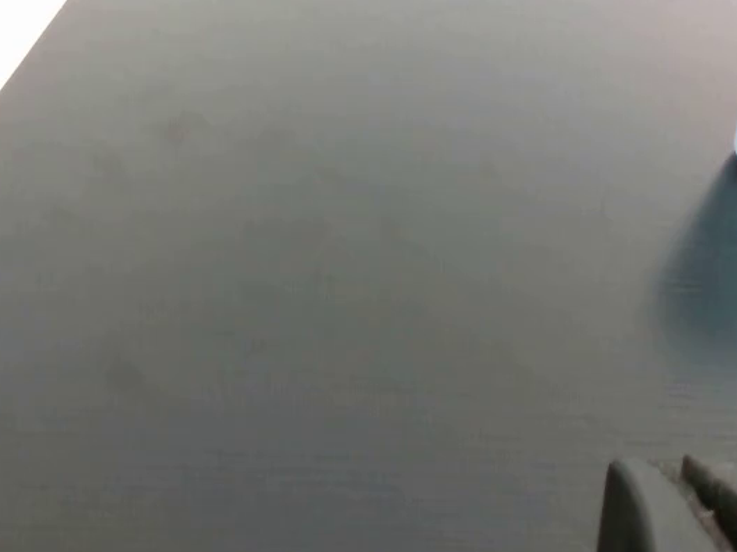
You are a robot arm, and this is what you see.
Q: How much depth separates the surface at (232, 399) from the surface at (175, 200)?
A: Measured from the camera, the surface at (175, 200) sits behind the surface at (232, 399) by 6.8 centimetres.
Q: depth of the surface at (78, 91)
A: The estimated depth of the surface at (78, 91) from the camera is 37.1 centimetres.
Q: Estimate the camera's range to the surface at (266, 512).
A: Seen from the camera, the surface at (266, 512) lies at a depth of 21.0 centimetres.
